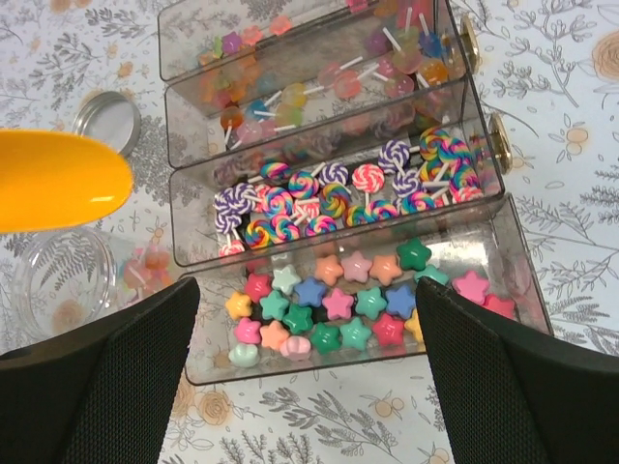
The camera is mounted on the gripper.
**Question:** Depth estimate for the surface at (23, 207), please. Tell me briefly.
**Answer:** Relative to the camera, the surface at (23, 207) sits at a depth of 22 cm.

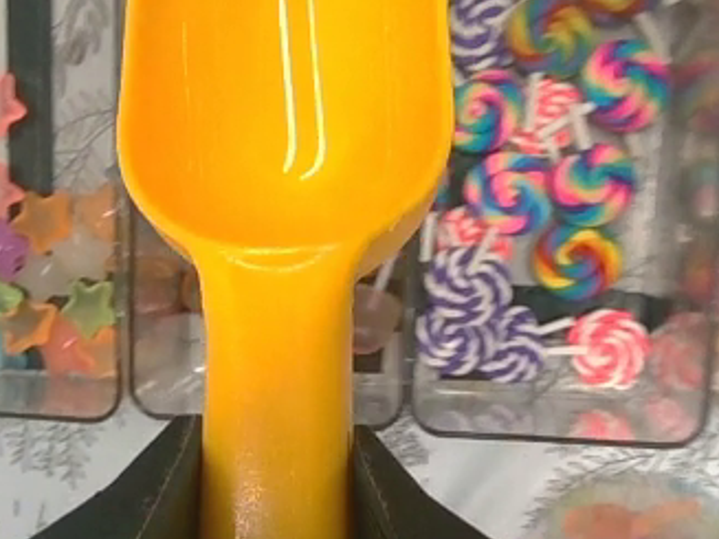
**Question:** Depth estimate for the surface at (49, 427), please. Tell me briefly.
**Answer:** Relative to the camera, the surface at (49, 427) sits at a depth of 30 cm.

